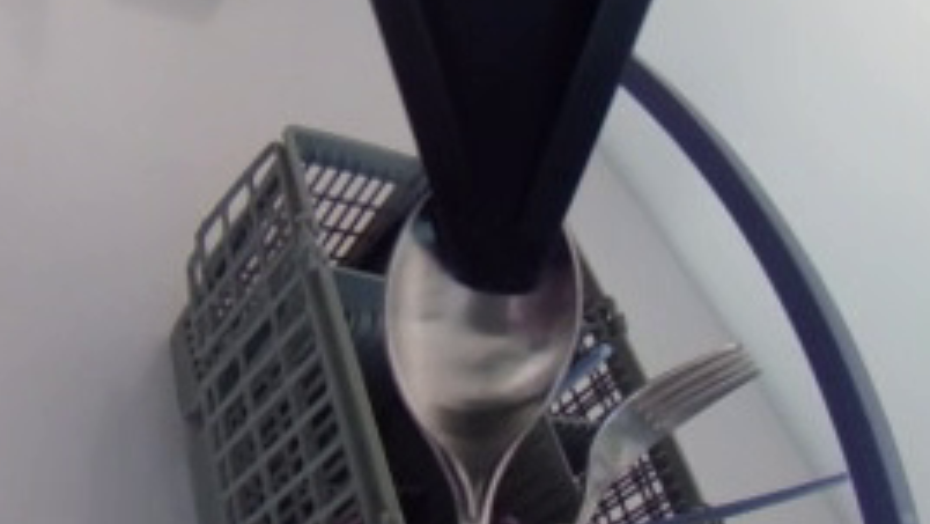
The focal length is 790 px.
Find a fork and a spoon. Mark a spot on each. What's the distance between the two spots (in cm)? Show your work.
Fork: at (706, 376), depth ≈ 22.6 cm
Spoon: at (477, 341), depth ≈ 10.7 cm
Difference across the image ≈ 7.5 cm
Depth difference = 22.6 - 10.7 = 11.9 cm
Total distance = √(difference across the image² + depth difference²) = √(7.5² + 11.9²) = 14.1 cm
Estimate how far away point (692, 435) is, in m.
0.573
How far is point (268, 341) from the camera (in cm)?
25.3
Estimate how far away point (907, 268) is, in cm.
63.0
